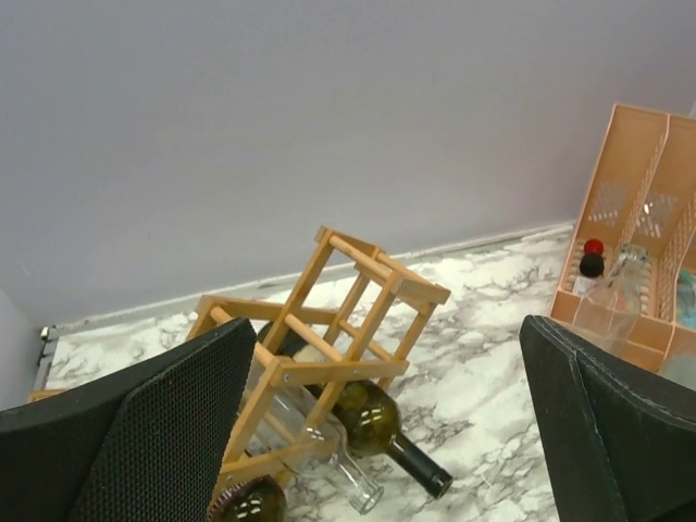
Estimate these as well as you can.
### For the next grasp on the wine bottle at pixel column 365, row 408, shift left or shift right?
Left

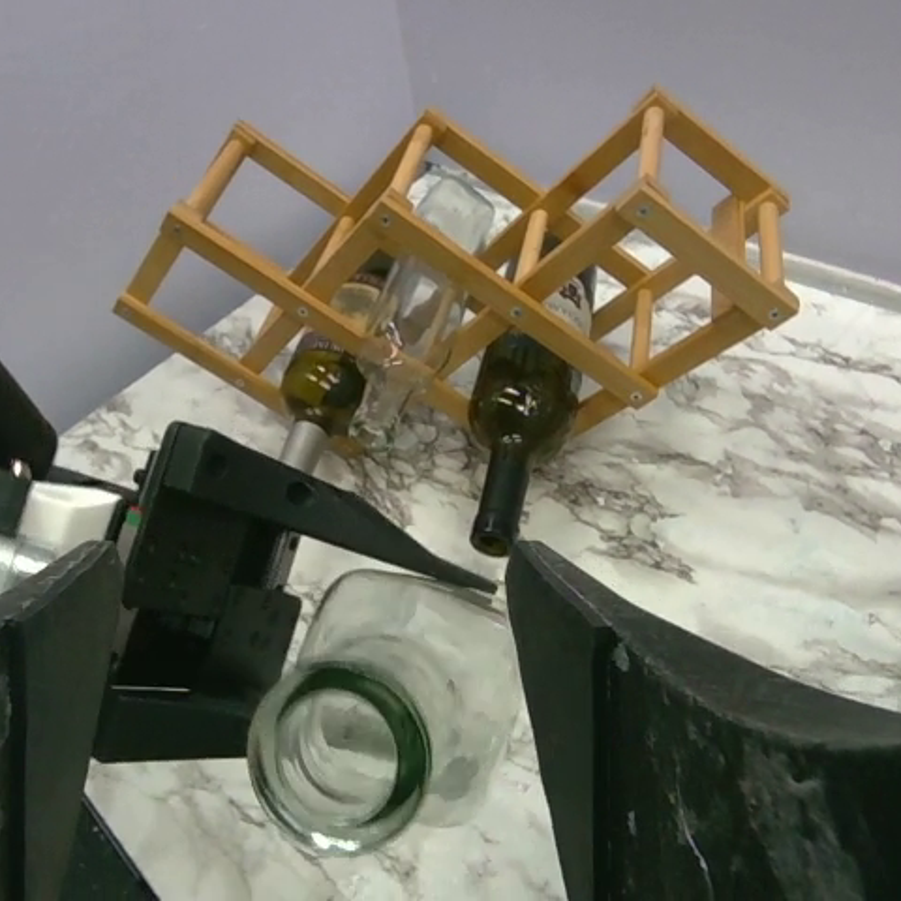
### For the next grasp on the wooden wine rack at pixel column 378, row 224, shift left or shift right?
Right

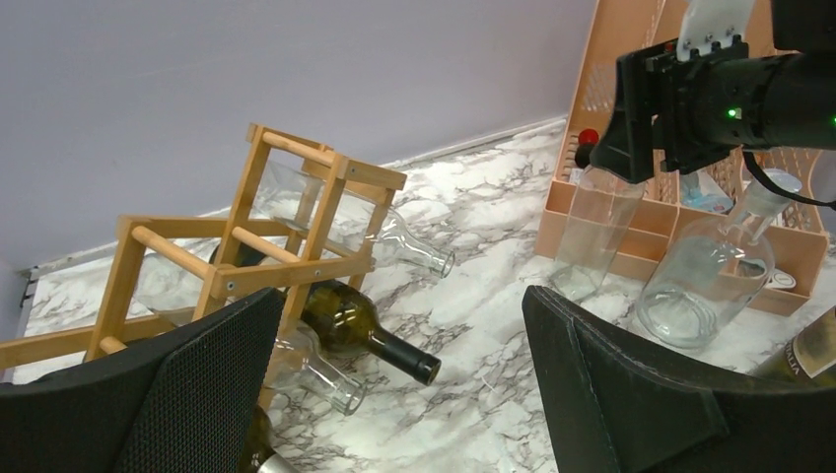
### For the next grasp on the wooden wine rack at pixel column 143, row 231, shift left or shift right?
Left

